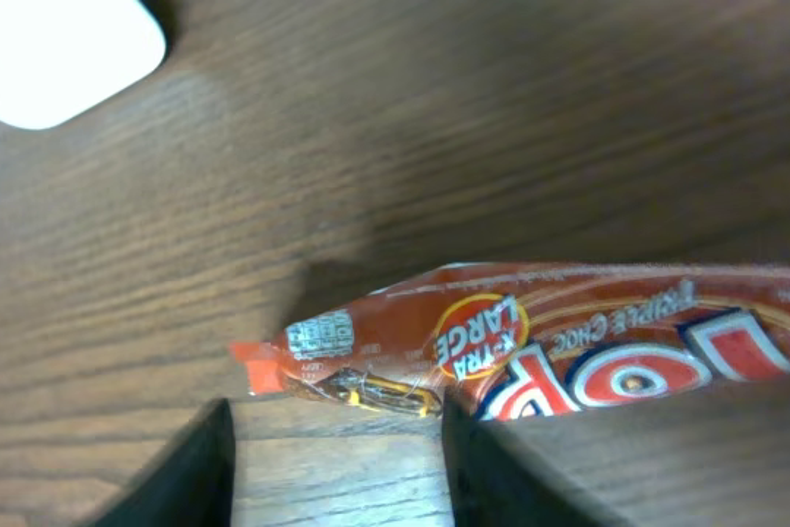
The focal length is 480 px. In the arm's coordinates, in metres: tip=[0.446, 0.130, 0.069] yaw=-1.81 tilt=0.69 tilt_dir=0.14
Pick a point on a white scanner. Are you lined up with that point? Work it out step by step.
White scanner: at (24, 57)
Going straight down, the gripper lands at: (390, 403)
Error right in the image ~ -0.139 m
Error up in the image ~ 0.134 m
Image right, in the arm's axes = (cos(yaw), sin(yaw)) = (cos(-1.81), sin(-1.81)) = (-0.237, -0.972)
Image up, in the arm's axes = (-sin(yaw), cos(yaw)) = (0.972, -0.237)
Move = error right * image right + error up * image up = -0.139 * (-0.237, -0.972) + 0.134 * (0.972, -0.237) = (0.163, 0.103) m
Goal = tip + move = (0.446, 0.130) + (0.163, 0.103) = (0.609, 0.233) m
Length of the move = sqrt(0.163**2 + 0.103**2) = 0.193 m
Lined up (within 0.02 m)? 0.193 >= 0.02, so no
